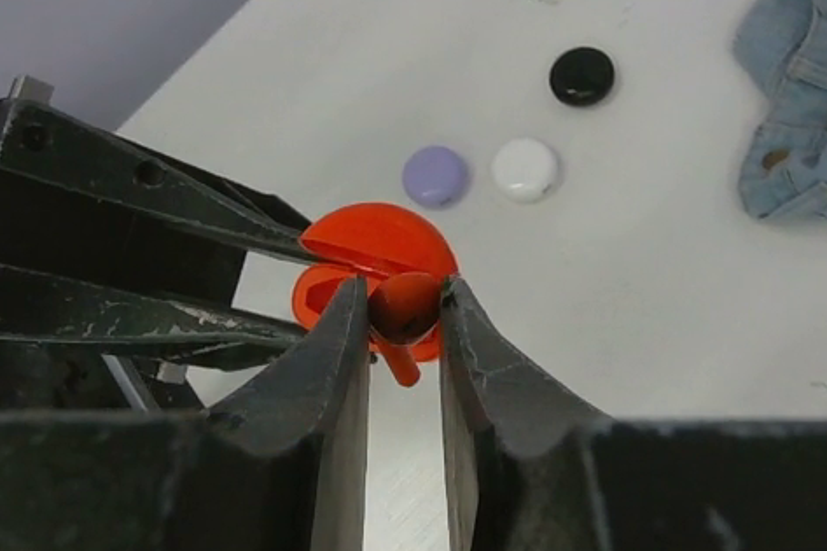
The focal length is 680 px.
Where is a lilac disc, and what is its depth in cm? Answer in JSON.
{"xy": [434, 177], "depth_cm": 52.1}
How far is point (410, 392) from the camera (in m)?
0.477
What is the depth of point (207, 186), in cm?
20.9
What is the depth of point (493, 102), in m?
0.550
